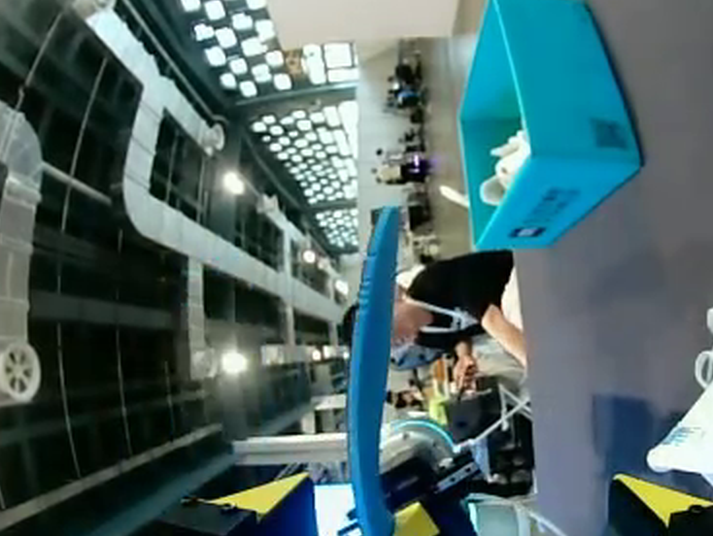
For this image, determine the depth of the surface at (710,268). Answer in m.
0.270 m from the camera.
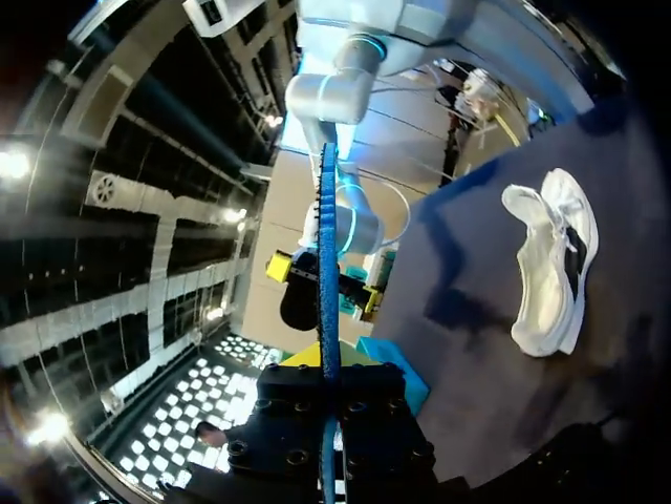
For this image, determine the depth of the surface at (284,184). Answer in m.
2.250 m from the camera.
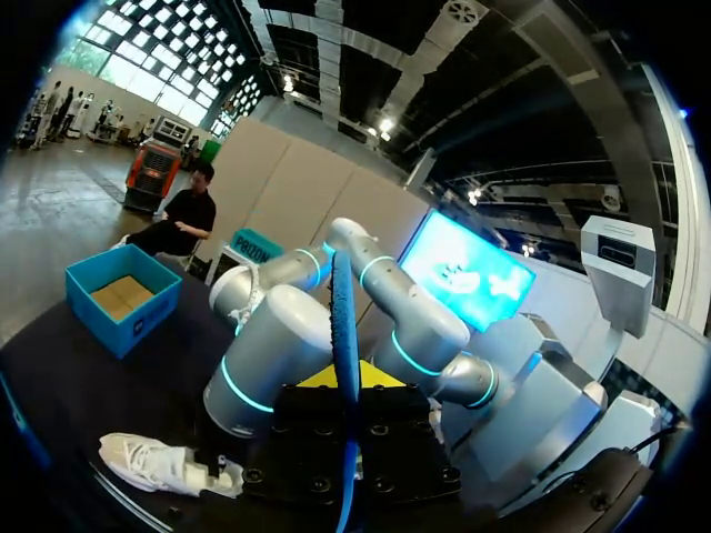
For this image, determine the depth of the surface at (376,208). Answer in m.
2.132 m from the camera.
